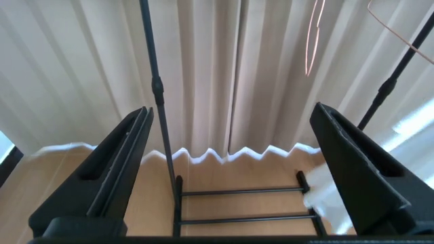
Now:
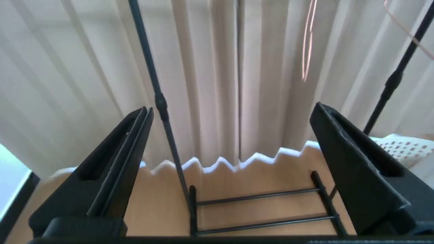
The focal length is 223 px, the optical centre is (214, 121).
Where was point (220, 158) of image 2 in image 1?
[209, 149]
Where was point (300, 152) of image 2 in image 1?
[288, 153]
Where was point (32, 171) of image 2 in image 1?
[15, 145]
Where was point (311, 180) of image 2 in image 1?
[296, 180]
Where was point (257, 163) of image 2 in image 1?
[245, 157]
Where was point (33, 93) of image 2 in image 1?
[22, 66]
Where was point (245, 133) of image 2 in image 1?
[237, 128]
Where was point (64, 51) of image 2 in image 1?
[59, 25]
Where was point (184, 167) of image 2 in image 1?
[173, 158]
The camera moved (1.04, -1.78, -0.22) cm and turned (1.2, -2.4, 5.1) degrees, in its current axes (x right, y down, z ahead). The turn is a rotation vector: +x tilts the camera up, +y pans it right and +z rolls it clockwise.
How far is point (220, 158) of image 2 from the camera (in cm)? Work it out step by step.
In image 1: (209, 149)
Lens distortion: small
Corrected for the turn = (209, 149) rotated by (-1.2, 2.4, -5.1) degrees = (221, 154)
Parallax in y = 154 - 158 = -4 px, too small to triangulate
Depth ≈ 151.0 cm
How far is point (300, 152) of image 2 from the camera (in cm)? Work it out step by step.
In image 1: (288, 153)
Lens distortion: small
Corrected for the turn = (288, 153) rotated by (-1.2, 2.4, -5.1) degrees = (302, 151)
Parallax in x = 302 - 300 = 2 px, too small to triangulate
Depth ≈ 150.3 cm
